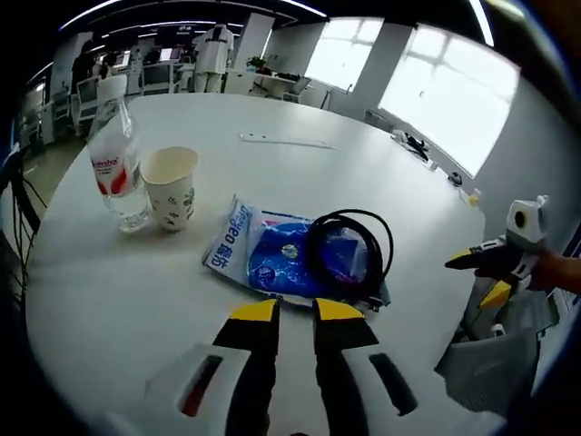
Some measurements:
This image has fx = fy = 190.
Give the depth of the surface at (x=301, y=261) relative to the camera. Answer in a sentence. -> In this image, the depth of the surface at (x=301, y=261) is roughly 0.21 meters.
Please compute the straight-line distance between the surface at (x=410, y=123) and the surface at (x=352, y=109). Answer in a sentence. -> A string stretched from the surface at (x=410, y=123) to the surface at (x=352, y=109) would measure 1.18 meters.
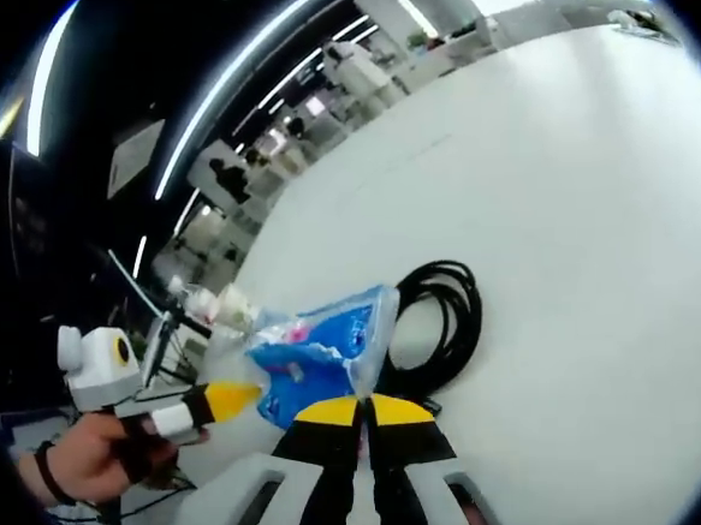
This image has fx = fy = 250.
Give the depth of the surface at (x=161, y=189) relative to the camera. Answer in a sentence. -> In this image, the depth of the surface at (x=161, y=189) is roughly 3.54 meters.
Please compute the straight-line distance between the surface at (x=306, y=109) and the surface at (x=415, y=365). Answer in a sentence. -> A string stretched from the surface at (x=306, y=109) to the surface at (x=415, y=365) would measure 3.40 meters.
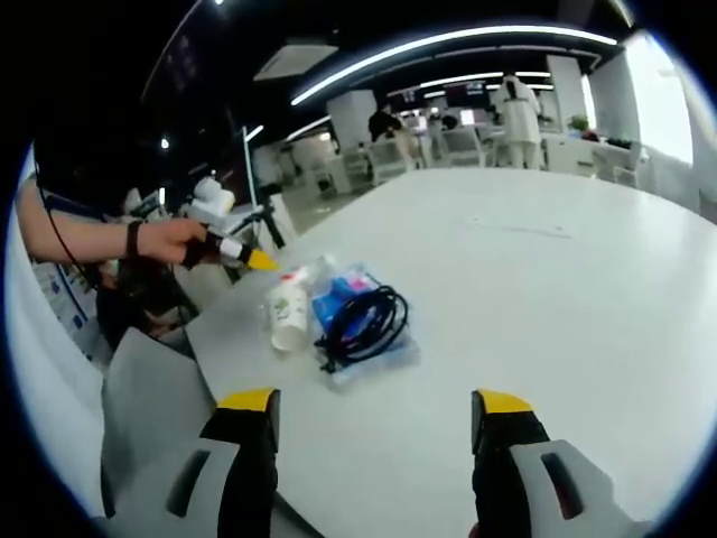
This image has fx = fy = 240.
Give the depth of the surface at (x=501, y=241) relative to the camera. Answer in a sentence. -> In this image, the depth of the surface at (x=501, y=241) is roughly 0.40 meters.
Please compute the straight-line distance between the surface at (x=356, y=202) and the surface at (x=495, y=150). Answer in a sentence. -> A string stretched from the surface at (x=356, y=202) to the surface at (x=495, y=150) would measure 2.65 meters.
